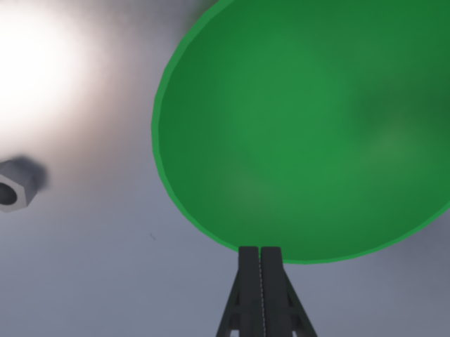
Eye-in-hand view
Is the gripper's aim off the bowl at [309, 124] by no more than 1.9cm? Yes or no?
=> No.
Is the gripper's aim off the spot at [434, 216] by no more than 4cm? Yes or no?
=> No.
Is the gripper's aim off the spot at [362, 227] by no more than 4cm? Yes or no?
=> No.
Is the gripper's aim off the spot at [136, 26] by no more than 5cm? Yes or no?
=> No.
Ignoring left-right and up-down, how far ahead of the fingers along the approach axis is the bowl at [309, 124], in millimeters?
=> 74mm.
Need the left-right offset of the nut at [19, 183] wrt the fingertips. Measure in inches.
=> Left: 5.1in.
